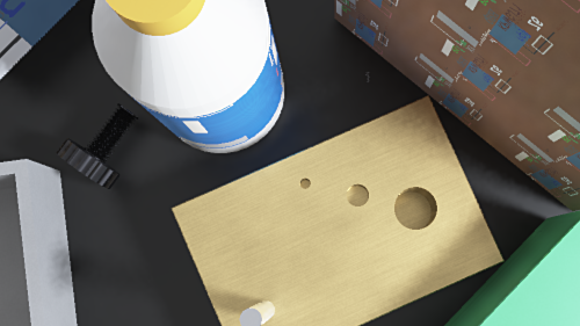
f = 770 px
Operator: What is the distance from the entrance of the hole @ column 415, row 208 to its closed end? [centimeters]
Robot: 2.1 cm.
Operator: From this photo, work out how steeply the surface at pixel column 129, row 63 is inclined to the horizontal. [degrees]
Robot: 59°.
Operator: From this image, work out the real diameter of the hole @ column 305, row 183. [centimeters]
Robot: 0.5 cm.
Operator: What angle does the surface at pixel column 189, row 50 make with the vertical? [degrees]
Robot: 31°.
